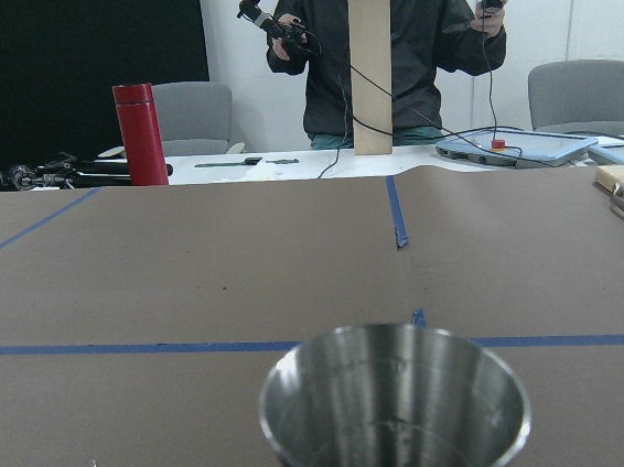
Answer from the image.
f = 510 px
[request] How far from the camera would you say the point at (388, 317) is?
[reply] It's 14 inches away.
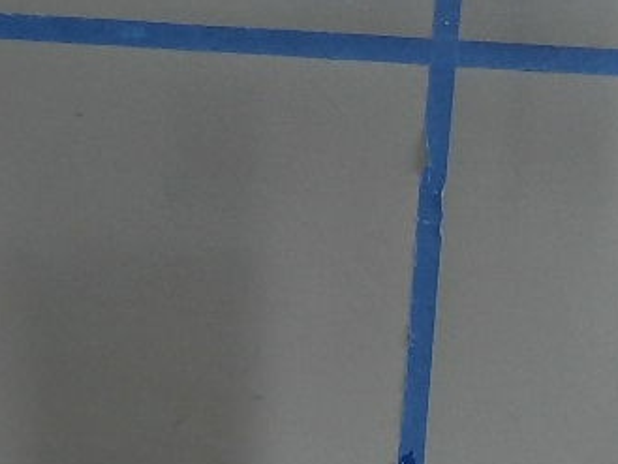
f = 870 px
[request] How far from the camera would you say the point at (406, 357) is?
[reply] It's 13 inches away.
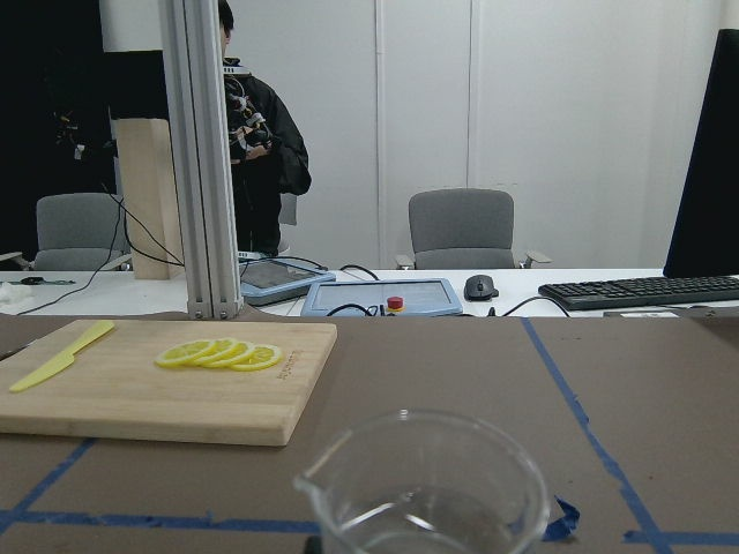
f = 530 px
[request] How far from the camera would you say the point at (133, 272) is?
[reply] It's 54 inches away.
